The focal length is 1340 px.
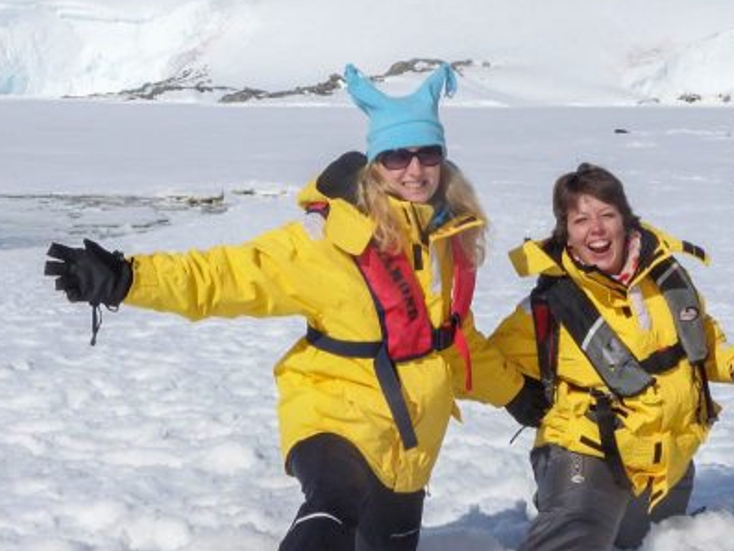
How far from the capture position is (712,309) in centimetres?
740

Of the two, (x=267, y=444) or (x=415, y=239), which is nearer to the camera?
(x=415, y=239)

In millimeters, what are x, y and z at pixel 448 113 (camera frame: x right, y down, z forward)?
(1962, -3914, 32552)

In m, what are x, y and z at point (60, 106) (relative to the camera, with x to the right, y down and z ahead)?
(-8.84, -4.86, 38.32)

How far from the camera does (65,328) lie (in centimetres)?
688

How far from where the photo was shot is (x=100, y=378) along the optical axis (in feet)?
18.8

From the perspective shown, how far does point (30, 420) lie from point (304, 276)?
2499 millimetres

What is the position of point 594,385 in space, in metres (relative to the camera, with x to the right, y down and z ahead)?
(0.51, 0.25, 2.98)

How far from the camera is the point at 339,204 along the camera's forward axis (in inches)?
110

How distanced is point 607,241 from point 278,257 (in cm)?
70

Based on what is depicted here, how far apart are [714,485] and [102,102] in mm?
39185

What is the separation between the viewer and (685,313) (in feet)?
9.62

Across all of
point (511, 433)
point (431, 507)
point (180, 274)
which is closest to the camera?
point (180, 274)

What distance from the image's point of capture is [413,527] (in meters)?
3.03

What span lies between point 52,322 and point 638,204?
796cm

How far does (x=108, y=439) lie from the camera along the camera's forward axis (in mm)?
4702

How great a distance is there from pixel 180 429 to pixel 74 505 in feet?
3.41

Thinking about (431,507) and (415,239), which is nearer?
(415,239)

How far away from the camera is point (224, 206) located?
13683 millimetres

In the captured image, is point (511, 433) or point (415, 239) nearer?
point (415, 239)

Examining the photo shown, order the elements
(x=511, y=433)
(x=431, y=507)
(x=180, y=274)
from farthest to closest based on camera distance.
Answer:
(x=511, y=433), (x=431, y=507), (x=180, y=274)

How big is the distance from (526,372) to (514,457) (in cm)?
148

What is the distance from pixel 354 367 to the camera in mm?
2834
